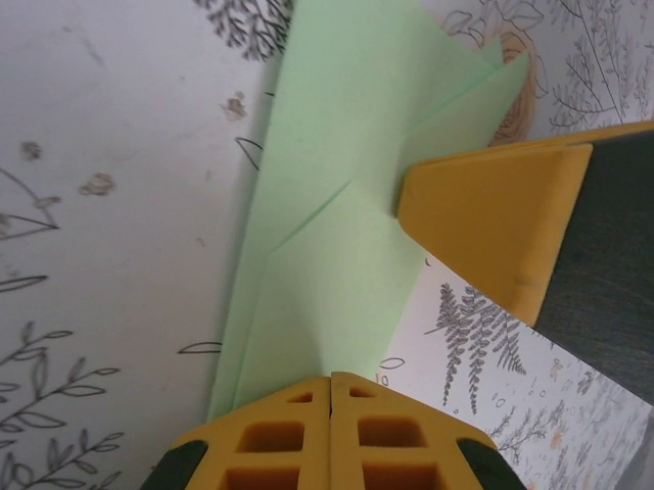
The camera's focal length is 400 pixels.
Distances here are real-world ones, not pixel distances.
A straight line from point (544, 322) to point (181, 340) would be 6.8 cm long.
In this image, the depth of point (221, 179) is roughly 7.2 cm.
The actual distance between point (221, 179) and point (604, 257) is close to 6.8 cm.
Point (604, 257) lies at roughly 6.9 cm from the camera.
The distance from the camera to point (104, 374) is 6.7 cm.
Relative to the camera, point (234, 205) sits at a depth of 7.5 cm.
